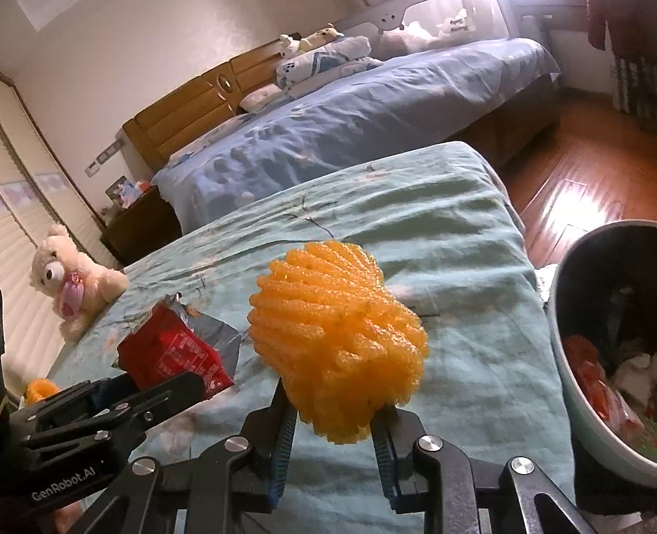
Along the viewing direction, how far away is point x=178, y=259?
45.9 cm
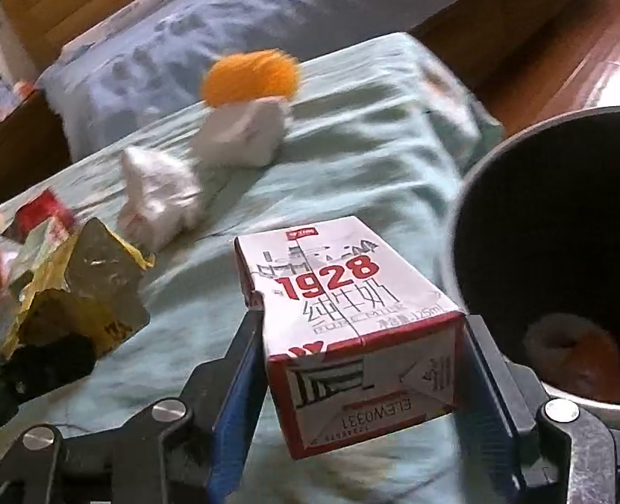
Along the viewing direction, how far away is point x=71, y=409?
24.3 cm
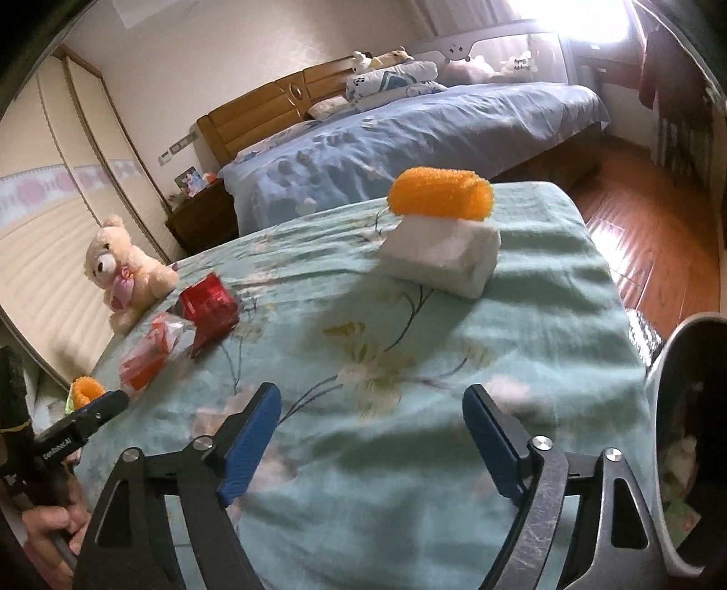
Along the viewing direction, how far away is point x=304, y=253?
30.5 cm
